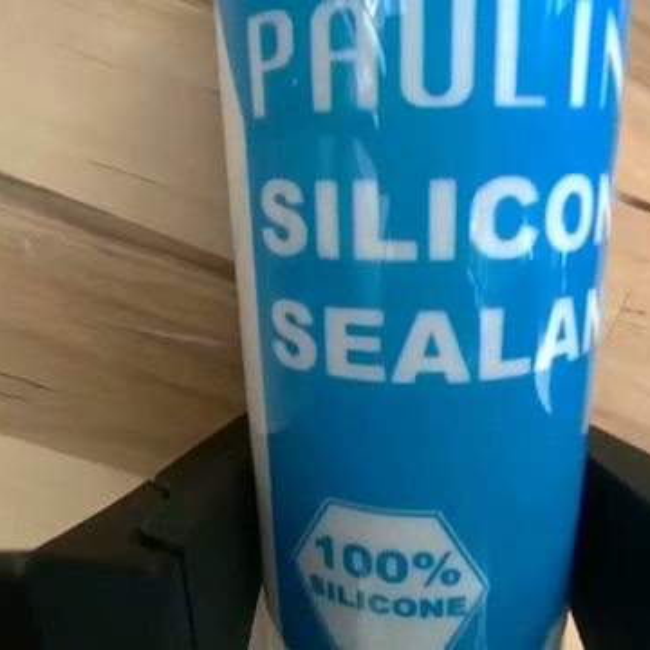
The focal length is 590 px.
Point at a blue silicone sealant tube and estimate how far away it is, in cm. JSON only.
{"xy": [425, 307], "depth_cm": 5.8}
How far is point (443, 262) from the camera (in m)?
0.057
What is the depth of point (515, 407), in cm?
6.3
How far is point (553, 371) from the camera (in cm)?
6.4
